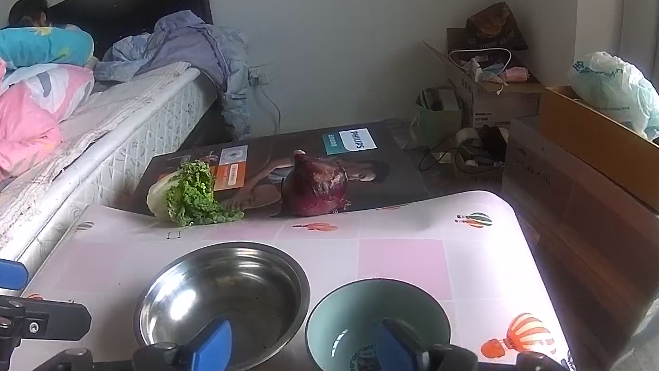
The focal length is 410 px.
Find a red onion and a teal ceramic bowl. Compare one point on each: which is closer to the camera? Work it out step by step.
Red onion: pixel (316, 186), depth ~ 57.3 cm
Teal ceramic bowl: pixel (340, 328), depth ~ 34.6 cm
Compare the depths: 34.6 < 57.3
Closer to the camera: teal ceramic bowl
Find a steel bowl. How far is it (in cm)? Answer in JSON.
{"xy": [249, 284], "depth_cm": 41.3}
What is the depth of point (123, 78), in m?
1.219
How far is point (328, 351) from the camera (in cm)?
33.0
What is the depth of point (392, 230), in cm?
49.1
